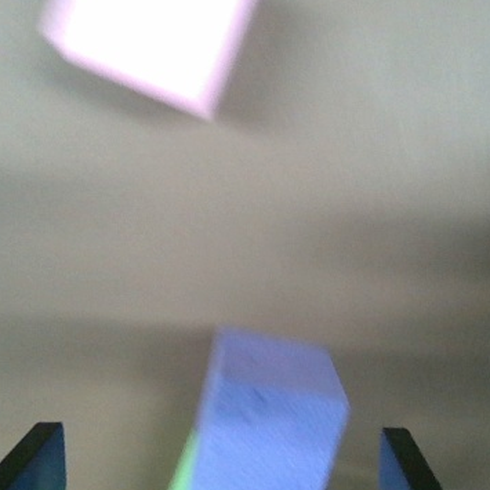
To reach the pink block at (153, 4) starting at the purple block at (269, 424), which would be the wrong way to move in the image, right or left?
right
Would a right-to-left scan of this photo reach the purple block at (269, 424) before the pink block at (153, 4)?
yes
